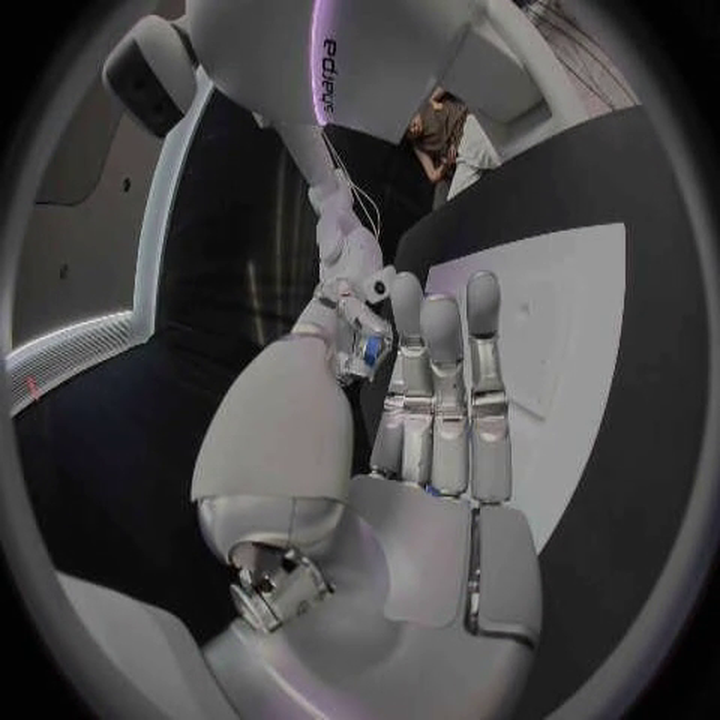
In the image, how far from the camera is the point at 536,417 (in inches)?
5.66

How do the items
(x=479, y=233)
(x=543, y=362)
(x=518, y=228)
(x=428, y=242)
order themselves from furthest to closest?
(x=428, y=242) > (x=479, y=233) > (x=518, y=228) > (x=543, y=362)

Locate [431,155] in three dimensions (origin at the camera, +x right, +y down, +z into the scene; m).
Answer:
(0.566, -1.339, 1.262)

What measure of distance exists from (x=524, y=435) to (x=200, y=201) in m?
1.830

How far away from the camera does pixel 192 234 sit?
3.419 feet

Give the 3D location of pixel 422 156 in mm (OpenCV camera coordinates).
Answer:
(495, -1337, 1288)

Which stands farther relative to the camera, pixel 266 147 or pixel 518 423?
pixel 266 147

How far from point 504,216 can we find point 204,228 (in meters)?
1.671

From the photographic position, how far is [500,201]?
0.233 m

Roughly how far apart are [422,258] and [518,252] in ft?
1.125

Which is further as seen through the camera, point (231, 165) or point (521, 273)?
point (231, 165)

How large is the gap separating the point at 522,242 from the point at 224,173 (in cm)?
171.2

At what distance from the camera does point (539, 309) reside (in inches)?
6.10

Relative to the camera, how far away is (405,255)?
657 mm

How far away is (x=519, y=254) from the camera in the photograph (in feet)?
0.613

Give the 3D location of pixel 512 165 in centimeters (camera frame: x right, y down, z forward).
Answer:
(23.7, -24.6, 20.7)

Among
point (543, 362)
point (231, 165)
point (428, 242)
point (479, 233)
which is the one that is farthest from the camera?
point (231, 165)

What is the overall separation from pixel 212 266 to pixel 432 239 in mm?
1461

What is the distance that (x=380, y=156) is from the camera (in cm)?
121.9

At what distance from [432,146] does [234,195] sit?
1.495 m

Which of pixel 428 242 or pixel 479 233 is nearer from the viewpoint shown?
pixel 479 233

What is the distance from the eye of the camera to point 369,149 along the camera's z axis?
118.0 centimetres

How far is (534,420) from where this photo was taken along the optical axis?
0.145 m
